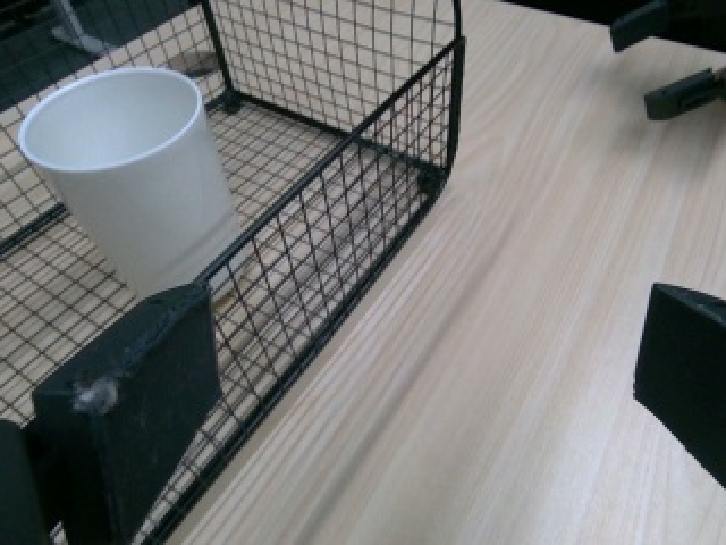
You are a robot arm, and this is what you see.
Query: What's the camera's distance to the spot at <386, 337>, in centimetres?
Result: 25.9 cm
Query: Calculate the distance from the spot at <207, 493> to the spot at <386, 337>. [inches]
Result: 4.3 in
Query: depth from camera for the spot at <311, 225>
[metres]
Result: 0.294 m
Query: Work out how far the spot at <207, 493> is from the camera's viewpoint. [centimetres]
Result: 21.4 cm
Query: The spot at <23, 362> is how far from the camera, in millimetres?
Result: 255 mm
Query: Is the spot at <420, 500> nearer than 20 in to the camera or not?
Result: Yes
